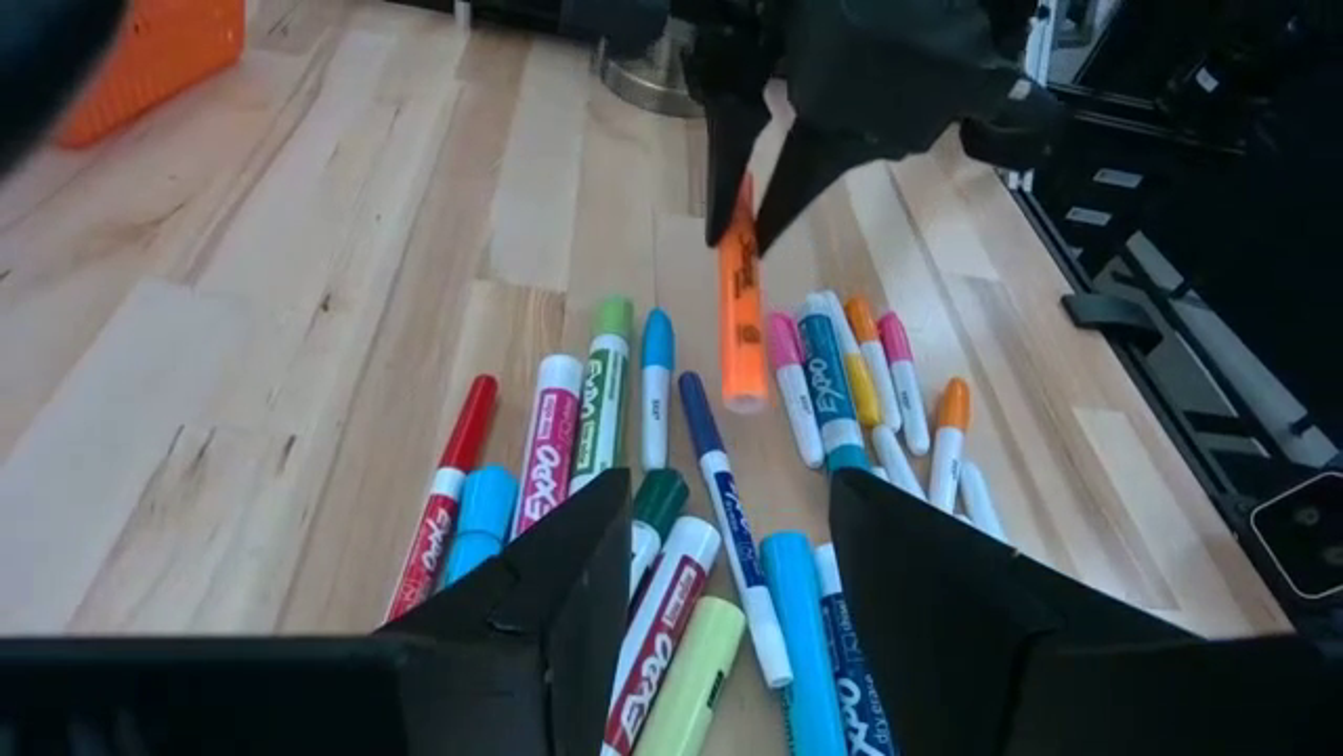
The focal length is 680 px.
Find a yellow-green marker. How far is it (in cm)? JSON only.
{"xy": [701, 664], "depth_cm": 20.8}
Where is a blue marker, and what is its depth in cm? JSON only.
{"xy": [762, 620], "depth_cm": 22.2}
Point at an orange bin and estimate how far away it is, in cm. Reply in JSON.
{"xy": [179, 43], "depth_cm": 35.6}
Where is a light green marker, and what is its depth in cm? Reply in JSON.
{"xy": [609, 355], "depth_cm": 28.3}
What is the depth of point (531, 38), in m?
0.506
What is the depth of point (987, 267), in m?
0.428
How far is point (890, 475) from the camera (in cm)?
28.8
